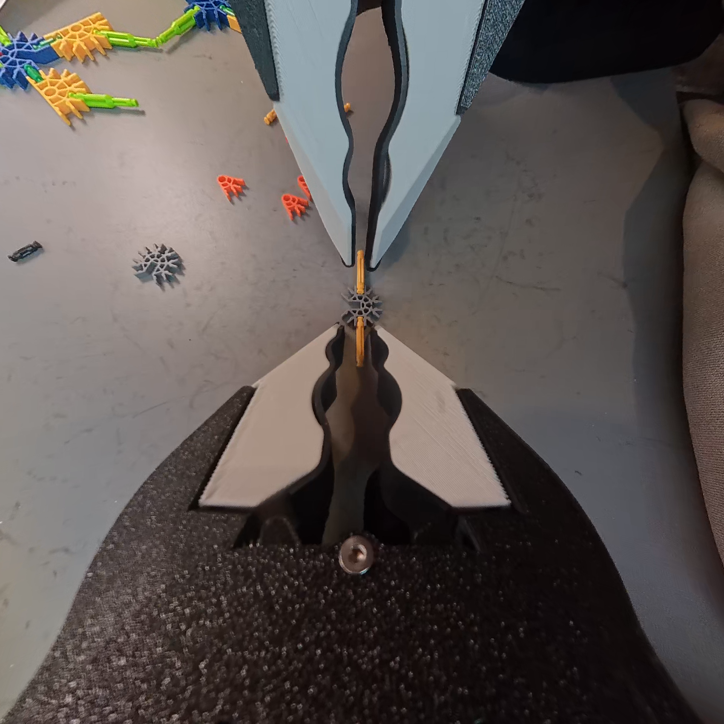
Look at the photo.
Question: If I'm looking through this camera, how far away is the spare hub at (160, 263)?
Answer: 15.7 centimeters

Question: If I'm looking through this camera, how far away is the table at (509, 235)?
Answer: 17.4 centimeters

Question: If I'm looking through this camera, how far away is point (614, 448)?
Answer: 14.6 centimeters

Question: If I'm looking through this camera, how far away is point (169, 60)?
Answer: 19.5 centimeters

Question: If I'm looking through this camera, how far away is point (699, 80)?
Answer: 21.0 centimeters

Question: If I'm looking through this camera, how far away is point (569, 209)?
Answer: 18.0 centimeters

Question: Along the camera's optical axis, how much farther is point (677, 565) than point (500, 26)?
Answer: 4.3 centimeters

